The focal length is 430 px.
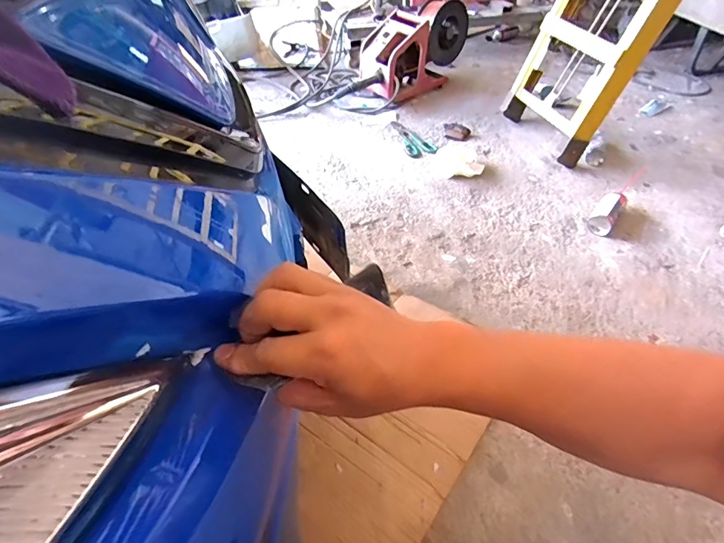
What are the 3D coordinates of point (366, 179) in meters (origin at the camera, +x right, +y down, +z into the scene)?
(0.014, -0.323, 1.495)

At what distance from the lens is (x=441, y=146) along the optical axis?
5.519 ft

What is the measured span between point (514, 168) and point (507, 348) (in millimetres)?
1433

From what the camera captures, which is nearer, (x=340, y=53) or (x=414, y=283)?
(x=414, y=283)

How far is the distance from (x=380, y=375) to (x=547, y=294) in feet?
3.185

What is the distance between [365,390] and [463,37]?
2.186 metres

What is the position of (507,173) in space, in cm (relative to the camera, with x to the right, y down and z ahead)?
(51.7, -35.1, 152.3)

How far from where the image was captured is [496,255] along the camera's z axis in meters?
1.207

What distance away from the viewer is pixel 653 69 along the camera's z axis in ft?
7.257

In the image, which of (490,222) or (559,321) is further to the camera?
(490,222)

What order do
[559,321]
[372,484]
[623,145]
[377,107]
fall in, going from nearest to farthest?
[372,484], [559,321], [623,145], [377,107]

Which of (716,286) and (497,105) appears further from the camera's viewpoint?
(497,105)

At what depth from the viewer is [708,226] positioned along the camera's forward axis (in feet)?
4.279

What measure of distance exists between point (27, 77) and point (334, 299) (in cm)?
17.5

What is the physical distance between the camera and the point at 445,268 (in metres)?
1.179

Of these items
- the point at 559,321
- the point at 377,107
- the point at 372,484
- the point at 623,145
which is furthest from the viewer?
the point at 377,107

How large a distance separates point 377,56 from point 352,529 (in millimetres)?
1740

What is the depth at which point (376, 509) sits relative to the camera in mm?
732

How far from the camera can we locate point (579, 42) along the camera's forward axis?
1401 millimetres

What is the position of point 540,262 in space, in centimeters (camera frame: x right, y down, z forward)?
(49.8, -2.4, 119.2)

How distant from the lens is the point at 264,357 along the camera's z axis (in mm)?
247

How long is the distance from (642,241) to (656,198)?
0.768 feet

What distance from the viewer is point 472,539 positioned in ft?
2.300
